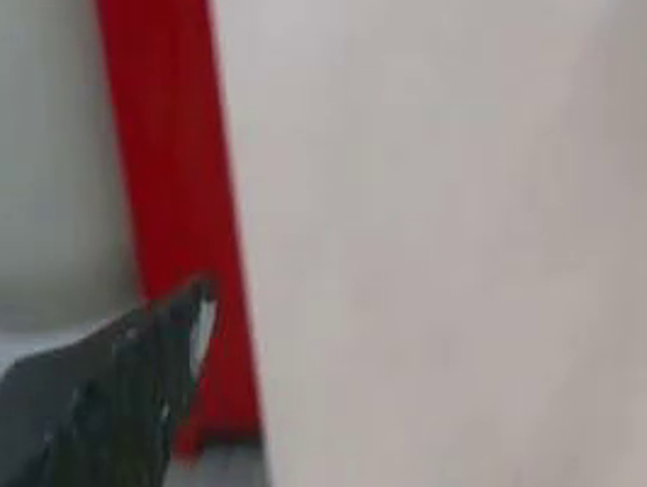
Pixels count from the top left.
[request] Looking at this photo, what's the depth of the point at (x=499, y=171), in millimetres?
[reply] 639 millimetres.
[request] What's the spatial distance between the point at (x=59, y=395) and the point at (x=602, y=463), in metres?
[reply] 0.691 metres.
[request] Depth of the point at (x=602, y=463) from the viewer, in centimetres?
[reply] 70.6 centimetres.
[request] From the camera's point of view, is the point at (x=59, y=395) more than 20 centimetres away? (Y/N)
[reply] N.
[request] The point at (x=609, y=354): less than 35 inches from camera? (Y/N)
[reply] Y.
